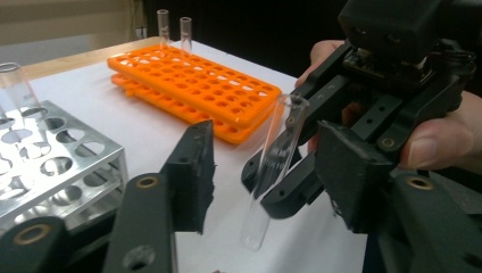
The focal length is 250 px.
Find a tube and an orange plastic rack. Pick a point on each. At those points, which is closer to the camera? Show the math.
Tube: pixel (288, 116), depth ~ 11.2 cm
Orange plastic rack: pixel (191, 87), depth ~ 33.4 cm
Comparison: 11.2 < 33.4
Answer: tube
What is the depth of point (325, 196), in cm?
28.1
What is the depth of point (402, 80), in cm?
12.7
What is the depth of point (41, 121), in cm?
19.7
